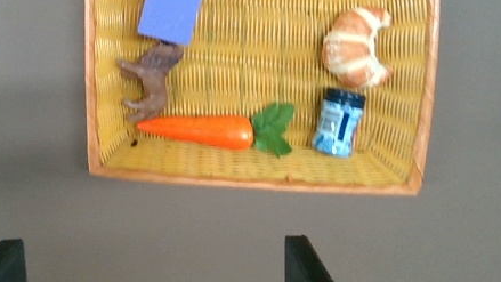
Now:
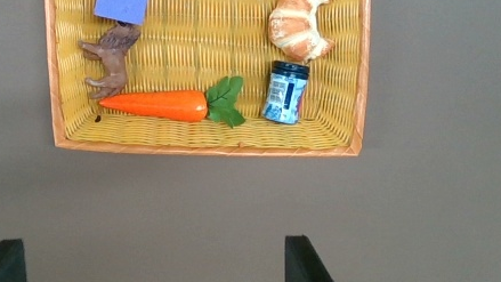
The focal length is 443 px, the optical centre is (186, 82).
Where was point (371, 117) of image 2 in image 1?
[428, 150]
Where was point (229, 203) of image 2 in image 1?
[270, 237]
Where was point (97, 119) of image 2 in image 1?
[133, 143]
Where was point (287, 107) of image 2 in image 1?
[340, 139]
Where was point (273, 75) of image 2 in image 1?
[326, 103]
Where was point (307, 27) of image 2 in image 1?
[367, 53]
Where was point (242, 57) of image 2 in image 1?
[291, 82]
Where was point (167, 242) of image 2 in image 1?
[201, 276]
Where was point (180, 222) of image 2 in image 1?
[217, 254]
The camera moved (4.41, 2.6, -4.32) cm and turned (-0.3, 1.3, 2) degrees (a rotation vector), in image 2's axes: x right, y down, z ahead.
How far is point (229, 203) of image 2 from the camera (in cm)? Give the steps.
Match in image 1: (270, 237)
Lens distortion: small
Without the rotation = (270, 237) rotated by (0.3, -1.3, -2) degrees = (265, 231)
Shift in x = 265 - 229 = 36 px
Pixels from centre = 265 - 186 = 79 px
Depth = (focal length · move right - pixels from centre · move ahead) / shift = (443 · 4.41 - 79 · (-4.32)) / 36 = (1953.63 - (-341.28)) / 36 = 2294.91 / 36 = 63.7 cm
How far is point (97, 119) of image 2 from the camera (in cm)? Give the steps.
Match in image 1: (133, 143)
Lens distortion: small
Without the rotation = (133, 143) rotated by (0.3, -1.3, -2) degrees = (125, 143)
Shift in x = 125 - 97 = 28 px
Pixels from centre = 125 - 186 = -61 px
Depth = (focal length · move right - pixels from centre · move ahead) / shift = (443 · 4.41 - (-61) · (-4.32)) / 28 = (1953.63 - 263.52) / 28 = 1690.11 / 28 = 60.4 cm
